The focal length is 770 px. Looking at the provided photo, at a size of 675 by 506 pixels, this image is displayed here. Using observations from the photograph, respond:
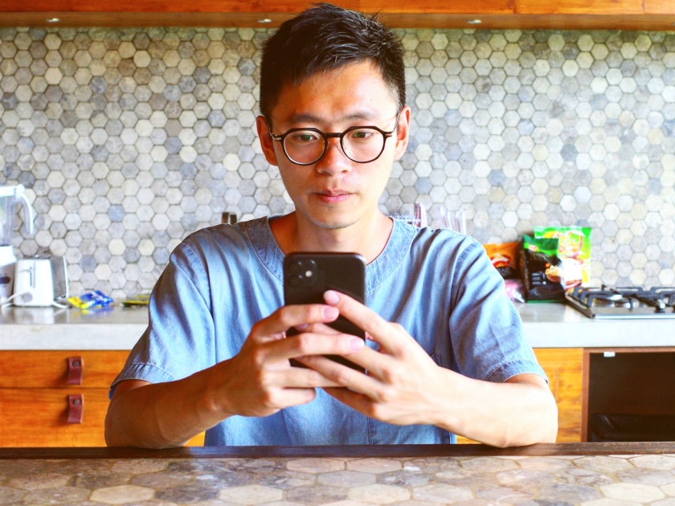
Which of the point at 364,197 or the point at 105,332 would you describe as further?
the point at 105,332

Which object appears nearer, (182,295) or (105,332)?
(182,295)

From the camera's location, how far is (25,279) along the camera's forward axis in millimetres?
2359

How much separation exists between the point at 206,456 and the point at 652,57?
227 cm

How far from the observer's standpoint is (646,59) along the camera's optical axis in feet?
8.53

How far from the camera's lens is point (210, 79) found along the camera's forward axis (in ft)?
8.37

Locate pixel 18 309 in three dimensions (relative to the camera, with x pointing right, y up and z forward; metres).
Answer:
(-0.97, -0.17, 2.33)

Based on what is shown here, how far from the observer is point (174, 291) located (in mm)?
1232

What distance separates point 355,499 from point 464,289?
54cm

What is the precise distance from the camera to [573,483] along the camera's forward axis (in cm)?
84

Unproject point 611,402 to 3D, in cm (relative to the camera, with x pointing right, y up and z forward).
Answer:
(93, -51, 263)

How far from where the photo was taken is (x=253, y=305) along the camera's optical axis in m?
1.26

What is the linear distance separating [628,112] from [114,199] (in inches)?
69.5

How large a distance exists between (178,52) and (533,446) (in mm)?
1960

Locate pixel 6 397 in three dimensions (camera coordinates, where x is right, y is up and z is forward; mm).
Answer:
(-901, -395, 2081)

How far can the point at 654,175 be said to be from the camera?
2.64m

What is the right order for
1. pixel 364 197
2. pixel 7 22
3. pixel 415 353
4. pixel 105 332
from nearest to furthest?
pixel 415 353 < pixel 364 197 < pixel 105 332 < pixel 7 22

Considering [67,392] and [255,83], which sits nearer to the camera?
[67,392]

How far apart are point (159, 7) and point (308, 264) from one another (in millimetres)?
1614

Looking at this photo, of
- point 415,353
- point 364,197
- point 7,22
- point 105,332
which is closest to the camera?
point 415,353

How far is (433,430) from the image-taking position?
1195mm

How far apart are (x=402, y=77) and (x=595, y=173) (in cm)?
158

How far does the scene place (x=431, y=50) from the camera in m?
2.57
